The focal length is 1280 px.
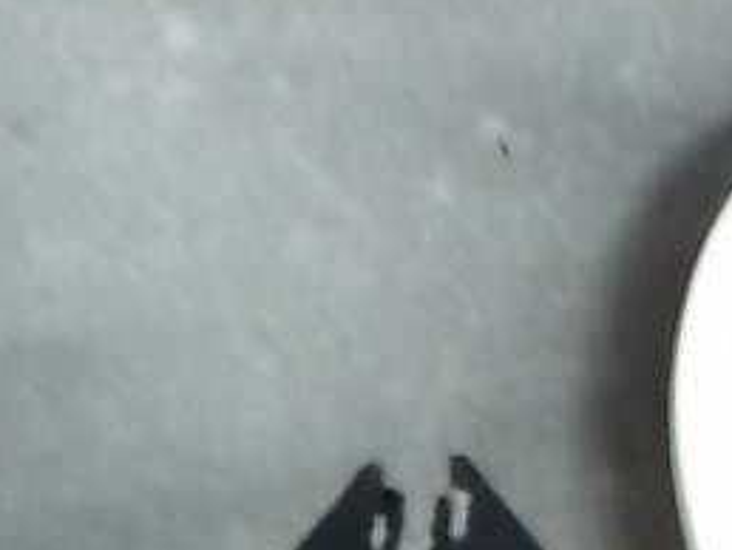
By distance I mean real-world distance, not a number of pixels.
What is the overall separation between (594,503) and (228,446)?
0.08 m

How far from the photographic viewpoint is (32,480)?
10.13 inches

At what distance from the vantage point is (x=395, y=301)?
0.945ft

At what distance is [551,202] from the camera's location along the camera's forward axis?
1.005ft

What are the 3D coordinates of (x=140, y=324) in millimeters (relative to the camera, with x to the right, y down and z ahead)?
(-47, 10, 273)

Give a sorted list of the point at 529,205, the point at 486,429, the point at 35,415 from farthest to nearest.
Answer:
the point at 529,205 > the point at 486,429 > the point at 35,415

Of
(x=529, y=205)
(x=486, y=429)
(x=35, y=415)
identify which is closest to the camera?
(x=35, y=415)

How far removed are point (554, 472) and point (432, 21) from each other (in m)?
0.11

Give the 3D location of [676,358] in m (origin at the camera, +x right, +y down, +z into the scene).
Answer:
(0.066, 0.018, 0.271)

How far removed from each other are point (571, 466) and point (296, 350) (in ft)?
0.21

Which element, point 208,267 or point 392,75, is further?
point 392,75

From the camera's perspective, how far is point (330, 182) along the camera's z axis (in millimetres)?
295

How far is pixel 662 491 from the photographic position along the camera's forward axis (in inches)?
11.30

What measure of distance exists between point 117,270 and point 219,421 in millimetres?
39

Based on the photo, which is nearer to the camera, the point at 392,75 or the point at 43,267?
the point at 43,267

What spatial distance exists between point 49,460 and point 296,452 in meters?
0.05

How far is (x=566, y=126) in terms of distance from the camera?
31.5 cm

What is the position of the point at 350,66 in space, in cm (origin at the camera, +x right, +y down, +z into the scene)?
(-0.4, -5.0, 30.7)

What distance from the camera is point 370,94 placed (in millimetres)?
305

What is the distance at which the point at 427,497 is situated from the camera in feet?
0.39

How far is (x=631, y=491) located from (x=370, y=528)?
7.26 inches

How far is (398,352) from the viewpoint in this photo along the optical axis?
284 millimetres

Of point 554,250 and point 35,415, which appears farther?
point 554,250
